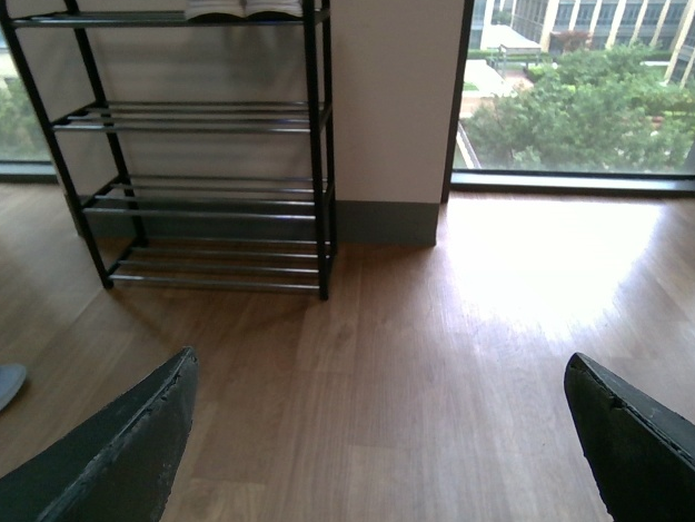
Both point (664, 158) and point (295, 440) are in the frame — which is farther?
point (664, 158)

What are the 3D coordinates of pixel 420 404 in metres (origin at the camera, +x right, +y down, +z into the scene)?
(0.118, 0.231, 0.709)

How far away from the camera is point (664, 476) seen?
0.072 m

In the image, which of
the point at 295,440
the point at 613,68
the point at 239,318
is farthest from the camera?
the point at 613,68

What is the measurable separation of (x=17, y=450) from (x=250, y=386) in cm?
34.5

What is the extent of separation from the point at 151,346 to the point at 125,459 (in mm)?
835

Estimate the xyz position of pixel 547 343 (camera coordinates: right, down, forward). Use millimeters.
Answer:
(374, 154, 825)

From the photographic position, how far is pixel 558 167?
4.523 feet

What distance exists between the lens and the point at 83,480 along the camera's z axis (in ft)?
0.202

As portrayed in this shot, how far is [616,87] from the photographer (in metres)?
1.252

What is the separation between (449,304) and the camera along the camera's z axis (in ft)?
3.026

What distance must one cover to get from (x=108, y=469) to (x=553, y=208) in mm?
1402

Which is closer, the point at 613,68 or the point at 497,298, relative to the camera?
the point at 497,298

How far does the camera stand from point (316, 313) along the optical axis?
0.905m

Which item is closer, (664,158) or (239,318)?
(239,318)

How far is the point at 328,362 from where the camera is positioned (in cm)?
78.7

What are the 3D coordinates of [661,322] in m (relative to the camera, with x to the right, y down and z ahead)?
(0.622, 0.121, 0.871)

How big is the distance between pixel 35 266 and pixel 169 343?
497 millimetres

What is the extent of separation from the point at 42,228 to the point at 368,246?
91.1 cm

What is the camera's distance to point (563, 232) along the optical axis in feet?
3.882

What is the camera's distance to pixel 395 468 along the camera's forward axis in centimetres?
62.0

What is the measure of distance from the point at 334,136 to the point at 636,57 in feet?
2.948

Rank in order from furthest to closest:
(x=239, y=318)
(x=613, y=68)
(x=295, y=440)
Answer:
1. (x=613, y=68)
2. (x=239, y=318)
3. (x=295, y=440)
